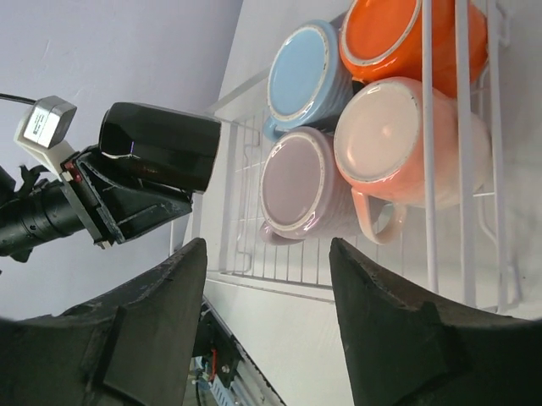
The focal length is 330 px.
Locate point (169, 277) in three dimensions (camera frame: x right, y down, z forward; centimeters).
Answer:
(-3.1, 2.2, 9.7)

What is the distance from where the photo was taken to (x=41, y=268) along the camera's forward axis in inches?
28.26

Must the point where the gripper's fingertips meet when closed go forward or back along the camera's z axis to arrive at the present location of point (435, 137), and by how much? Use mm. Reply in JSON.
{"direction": "forward", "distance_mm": 51}

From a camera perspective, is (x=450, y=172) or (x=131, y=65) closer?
(x=450, y=172)

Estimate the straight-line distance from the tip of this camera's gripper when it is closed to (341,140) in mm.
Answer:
133

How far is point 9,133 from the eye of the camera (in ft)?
2.03

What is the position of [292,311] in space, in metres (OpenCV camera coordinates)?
(0.027, 0.154, 0.468)

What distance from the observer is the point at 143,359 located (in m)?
0.07

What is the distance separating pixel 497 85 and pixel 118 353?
0.990 feet

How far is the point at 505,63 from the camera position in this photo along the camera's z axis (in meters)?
0.29

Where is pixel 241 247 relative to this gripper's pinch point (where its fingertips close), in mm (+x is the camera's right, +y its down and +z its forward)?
(-56, 63, 448)

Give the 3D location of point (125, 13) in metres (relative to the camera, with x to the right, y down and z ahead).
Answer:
(-0.300, -0.384, 0.664)

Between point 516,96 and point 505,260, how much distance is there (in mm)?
147

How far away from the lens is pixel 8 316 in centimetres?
70.9

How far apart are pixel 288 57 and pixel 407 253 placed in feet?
0.76

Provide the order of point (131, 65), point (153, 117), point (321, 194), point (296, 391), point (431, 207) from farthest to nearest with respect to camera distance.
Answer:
point (131, 65), point (296, 391), point (153, 117), point (321, 194), point (431, 207)

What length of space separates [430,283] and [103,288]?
0.82 m

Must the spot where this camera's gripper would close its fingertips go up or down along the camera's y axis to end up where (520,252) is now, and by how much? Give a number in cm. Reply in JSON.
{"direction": "down", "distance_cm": 2.3}

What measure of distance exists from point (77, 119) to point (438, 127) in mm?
701

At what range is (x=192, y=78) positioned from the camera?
30.47 inches

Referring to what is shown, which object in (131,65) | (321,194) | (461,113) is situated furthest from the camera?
(131,65)

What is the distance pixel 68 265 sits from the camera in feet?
2.44

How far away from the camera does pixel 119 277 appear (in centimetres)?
82.0

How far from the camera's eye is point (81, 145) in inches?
27.14

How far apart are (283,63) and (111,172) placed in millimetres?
204

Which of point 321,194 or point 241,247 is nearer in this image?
point 321,194

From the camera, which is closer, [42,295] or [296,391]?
[296,391]
